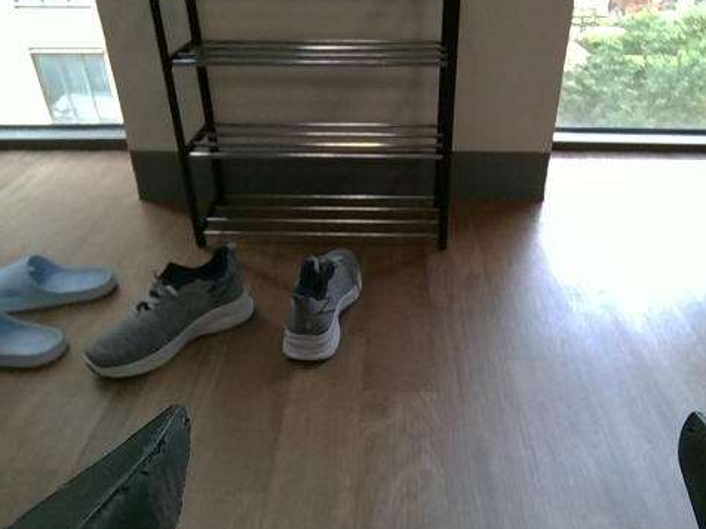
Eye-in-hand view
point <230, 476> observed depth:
28.2 in
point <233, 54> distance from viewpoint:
47.0 in
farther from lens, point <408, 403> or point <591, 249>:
point <591, 249>
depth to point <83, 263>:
45.5 in
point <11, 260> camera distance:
46.0 in
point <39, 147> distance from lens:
65.9 in
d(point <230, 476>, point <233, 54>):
32.6 in
